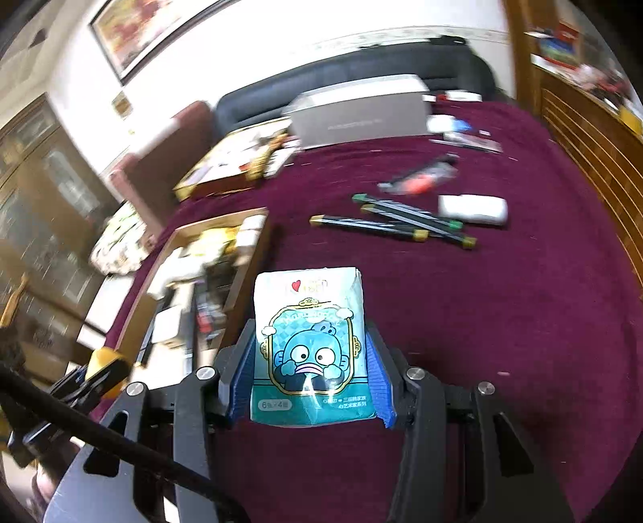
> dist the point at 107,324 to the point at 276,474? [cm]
240.9 centimeters
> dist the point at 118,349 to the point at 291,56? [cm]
177.4 centimeters
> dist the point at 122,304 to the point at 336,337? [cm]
49.0 centimeters
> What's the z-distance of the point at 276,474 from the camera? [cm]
16.4 centimeters
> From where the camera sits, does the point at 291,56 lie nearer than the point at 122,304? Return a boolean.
False
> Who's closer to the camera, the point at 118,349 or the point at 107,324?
The point at 118,349
